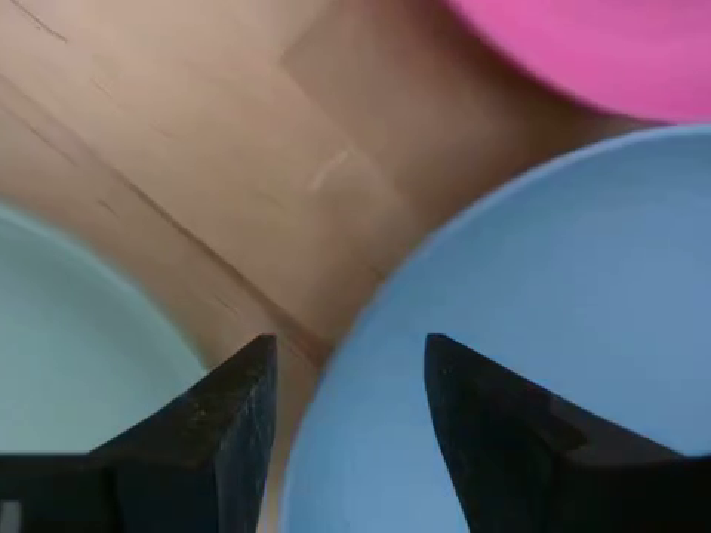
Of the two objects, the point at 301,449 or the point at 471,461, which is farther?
the point at 301,449

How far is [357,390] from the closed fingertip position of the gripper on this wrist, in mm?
26

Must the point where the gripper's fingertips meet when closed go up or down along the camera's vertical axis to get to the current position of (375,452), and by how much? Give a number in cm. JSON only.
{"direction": "down", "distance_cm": 3.5}

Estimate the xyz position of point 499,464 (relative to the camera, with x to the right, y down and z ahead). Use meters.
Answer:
(0.022, 0.030, 0.075)

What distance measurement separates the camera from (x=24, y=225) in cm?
10.6

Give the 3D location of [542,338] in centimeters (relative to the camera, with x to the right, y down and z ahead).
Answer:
(5.5, 2.1, 14.7)

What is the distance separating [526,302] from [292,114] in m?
0.083

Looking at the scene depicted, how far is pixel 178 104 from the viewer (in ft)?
0.366

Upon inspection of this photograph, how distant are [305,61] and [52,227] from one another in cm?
7.4

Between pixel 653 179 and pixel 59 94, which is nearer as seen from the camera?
pixel 59 94

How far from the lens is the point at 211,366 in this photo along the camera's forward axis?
0.428ft

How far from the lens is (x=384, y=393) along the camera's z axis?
0.444 feet

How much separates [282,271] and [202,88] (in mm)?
50

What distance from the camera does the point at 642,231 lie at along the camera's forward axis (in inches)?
5.58

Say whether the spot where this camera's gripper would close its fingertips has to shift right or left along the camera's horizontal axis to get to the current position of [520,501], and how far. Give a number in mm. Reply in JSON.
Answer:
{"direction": "right", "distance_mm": 23}

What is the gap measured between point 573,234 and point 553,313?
0.024 m

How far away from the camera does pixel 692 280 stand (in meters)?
0.152

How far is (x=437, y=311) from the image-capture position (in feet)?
0.436

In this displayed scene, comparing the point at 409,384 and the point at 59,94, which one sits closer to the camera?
the point at 59,94

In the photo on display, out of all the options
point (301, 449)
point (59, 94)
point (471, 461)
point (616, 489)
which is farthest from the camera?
point (301, 449)

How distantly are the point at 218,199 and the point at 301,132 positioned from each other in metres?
0.027

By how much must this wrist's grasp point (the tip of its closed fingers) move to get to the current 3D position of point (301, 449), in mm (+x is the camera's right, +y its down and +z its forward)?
(-15, 29, 17)

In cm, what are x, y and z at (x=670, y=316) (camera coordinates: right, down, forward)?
(9.6, 1.5, 15.5)

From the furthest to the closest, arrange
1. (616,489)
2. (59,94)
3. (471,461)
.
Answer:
(59,94)
(471,461)
(616,489)

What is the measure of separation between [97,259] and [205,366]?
0.040 metres

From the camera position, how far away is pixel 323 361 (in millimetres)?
138

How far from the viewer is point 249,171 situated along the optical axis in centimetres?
12.0
